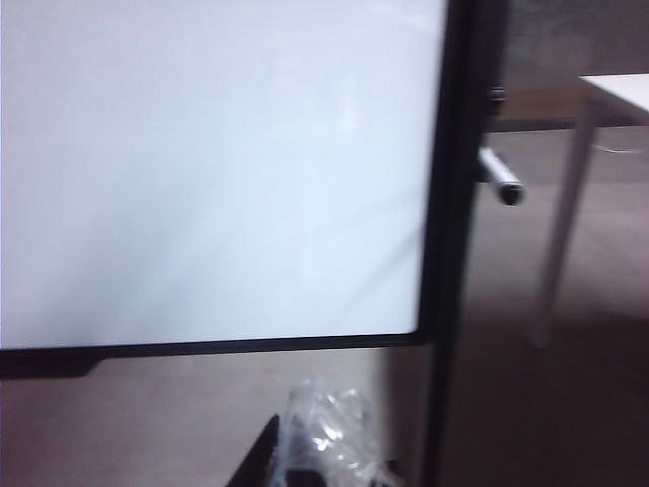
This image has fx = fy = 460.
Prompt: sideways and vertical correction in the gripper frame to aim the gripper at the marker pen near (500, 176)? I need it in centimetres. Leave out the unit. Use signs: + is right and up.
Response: [14, -7]

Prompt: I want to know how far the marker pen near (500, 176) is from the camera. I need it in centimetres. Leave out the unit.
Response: 37

